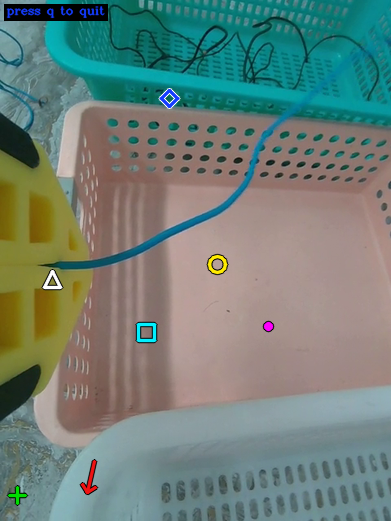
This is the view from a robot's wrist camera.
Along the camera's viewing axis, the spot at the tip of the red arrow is twelve centimetres out.
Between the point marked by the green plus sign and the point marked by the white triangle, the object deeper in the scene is the point marked by the green plus sign.
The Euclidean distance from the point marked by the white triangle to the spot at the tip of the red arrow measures ten centimetres.
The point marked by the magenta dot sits twenty-six centimetres from the camera.
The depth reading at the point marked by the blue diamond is twenty-two centimetres.
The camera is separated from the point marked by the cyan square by twenty-four centimetres.
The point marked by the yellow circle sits twenty-seven centimetres from the camera.
